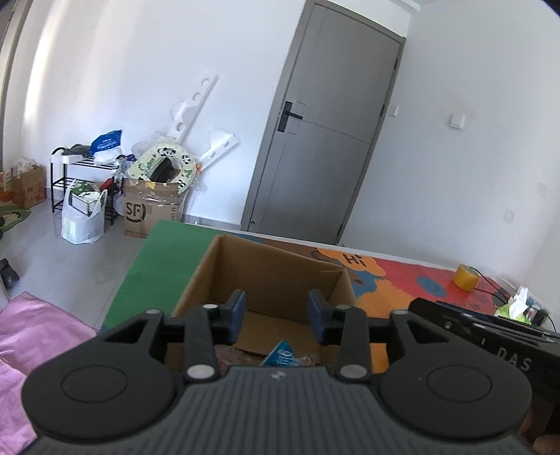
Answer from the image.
What's the camera's distance to the open cardboard box at 270,277? (in feet) approx. 1.0 ft
For this image, determine the depth of the spot at pixel 70,274. (in feet) approx. 3.7 ft
From the open cardboard box at 270,277, how far is the spot at pixel 70,274? (in feet) approx. 4.8 ft
Looking at this photo, what's the depth of the spot at pixel 178,201? (in feet) approx. 5.3 ft
